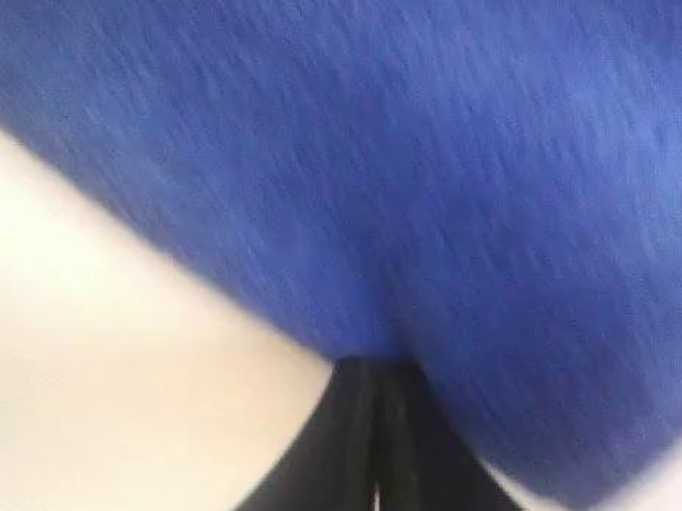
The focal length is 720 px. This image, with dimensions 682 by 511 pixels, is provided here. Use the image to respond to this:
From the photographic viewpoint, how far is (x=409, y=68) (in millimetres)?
104

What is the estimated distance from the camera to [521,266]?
0.350ft

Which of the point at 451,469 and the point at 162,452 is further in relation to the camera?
the point at 162,452

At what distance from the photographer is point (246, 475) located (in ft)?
0.429

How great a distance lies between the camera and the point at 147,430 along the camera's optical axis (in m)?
0.133

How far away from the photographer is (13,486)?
14.0 cm

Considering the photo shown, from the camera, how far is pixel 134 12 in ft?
0.365

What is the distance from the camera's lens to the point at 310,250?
0.376 feet

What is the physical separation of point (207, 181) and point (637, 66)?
2.61 inches

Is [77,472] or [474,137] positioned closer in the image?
[474,137]

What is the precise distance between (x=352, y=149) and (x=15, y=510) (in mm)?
94

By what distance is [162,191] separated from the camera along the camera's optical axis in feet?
0.384

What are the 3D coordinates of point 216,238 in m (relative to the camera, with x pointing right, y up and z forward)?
(-0.020, 0.003, 0.117)

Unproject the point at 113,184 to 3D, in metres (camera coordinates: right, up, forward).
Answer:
(-0.037, 0.012, 0.119)

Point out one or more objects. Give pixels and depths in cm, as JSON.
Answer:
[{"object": "towel", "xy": [421, 124], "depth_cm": 10.6}]

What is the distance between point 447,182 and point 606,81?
26mm

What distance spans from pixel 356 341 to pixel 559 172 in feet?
0.133

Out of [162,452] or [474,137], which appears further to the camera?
[162,452]
